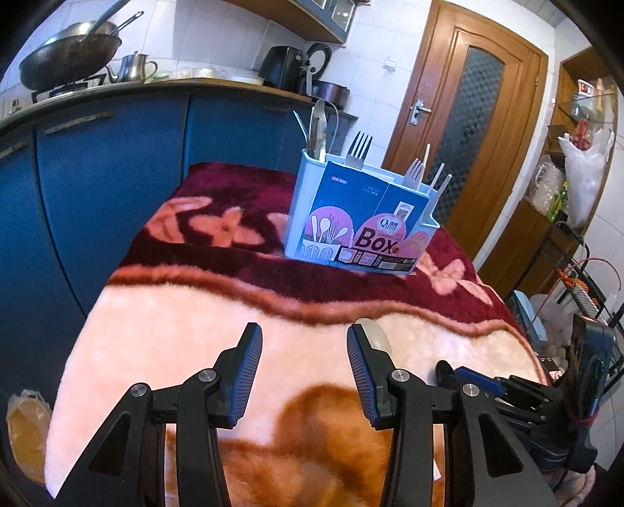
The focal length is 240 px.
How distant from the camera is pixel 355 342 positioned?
103 millimetres

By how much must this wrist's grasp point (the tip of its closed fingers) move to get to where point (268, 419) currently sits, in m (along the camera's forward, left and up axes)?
(0.005, 0.025, -0.066)

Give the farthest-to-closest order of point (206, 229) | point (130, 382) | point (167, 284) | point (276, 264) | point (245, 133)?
point (245, 133) > point (206, 229) > point (276, 264) > point (167, 284) > point (130, 382)

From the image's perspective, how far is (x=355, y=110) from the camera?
1.33 metres

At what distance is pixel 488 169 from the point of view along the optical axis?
3.596ft

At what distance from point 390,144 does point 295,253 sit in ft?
4.61

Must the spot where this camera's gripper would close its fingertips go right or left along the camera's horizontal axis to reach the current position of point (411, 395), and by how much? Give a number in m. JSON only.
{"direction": "right", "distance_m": 0.034}

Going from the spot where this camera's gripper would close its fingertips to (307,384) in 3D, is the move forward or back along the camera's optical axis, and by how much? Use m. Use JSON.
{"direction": "forward", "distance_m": 0.033}

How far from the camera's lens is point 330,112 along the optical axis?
1049mm

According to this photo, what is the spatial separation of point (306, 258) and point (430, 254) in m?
0.24

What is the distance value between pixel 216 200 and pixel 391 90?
146.1 centimetres

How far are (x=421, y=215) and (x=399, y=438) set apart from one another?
25.2 cm

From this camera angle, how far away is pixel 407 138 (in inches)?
49.35

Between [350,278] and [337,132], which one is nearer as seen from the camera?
[350,278]

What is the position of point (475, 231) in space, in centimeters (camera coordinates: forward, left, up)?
(130.7, -113.0, 23.9)

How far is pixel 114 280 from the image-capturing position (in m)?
0.18

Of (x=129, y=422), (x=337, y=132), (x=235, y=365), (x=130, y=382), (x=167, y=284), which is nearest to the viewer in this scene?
(x=129, y=422)

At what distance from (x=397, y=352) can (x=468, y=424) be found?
6.37 inches

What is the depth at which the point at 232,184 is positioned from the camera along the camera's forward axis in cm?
40.8

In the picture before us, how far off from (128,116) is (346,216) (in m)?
0.48

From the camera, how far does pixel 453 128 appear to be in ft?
3.58

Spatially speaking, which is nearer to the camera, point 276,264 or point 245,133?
point 276,264

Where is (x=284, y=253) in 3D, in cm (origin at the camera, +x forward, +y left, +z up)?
(29.5, 2.7, 1.7)

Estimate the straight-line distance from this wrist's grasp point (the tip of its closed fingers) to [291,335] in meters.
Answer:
0.07

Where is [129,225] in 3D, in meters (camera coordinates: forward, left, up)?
(0.463, 0.430, 0.101)

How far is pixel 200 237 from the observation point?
286mm
